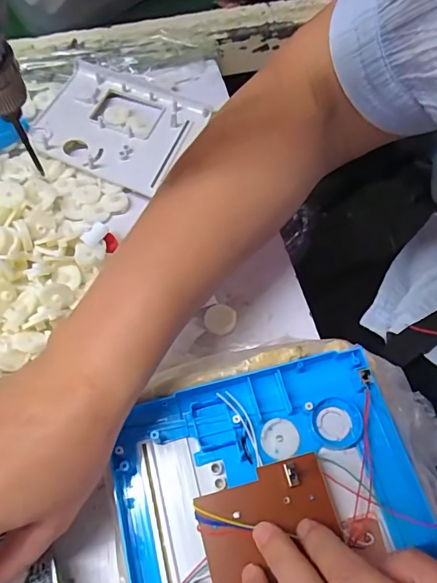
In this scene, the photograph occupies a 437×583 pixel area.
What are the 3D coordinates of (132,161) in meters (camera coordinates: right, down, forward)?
(-0.076, -0.113, 0.391)

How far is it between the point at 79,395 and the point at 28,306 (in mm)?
145

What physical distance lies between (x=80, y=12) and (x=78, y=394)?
0.462 metres

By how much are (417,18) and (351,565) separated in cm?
24.9

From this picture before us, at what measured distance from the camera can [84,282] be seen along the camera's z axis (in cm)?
33.6

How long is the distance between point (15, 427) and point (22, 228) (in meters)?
0.192

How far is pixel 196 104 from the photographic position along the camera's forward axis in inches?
16.70

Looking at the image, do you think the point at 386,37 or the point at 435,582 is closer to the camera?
the point at 435,582

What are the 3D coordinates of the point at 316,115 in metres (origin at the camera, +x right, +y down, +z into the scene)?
(0.058, -0.104, 0.267)

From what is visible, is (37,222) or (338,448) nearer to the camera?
(338,448)

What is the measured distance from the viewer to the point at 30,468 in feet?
0.597

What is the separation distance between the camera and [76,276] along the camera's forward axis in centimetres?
33.1

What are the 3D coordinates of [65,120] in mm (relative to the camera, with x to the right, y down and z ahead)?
(-140, -154, 407)

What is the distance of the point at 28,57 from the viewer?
0.448 m

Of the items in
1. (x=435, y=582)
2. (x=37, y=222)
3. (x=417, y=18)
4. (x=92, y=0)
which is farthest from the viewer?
(x=92, y=0)

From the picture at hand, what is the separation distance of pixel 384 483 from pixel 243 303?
0.510ft

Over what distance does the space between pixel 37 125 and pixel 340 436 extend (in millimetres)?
367

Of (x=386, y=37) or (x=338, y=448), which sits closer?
(x=386, y=37)

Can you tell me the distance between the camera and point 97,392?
0.656 feet

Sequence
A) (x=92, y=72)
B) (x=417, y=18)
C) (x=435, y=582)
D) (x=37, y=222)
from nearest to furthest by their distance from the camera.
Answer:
1. (x=435, y=582)
2. (x=417, y=18)
3. (x=37, y=222)
4. (x=92, y=72)

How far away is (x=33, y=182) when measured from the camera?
1.227 feet

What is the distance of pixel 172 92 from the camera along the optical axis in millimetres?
428

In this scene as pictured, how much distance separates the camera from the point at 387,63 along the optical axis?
0.227 meters
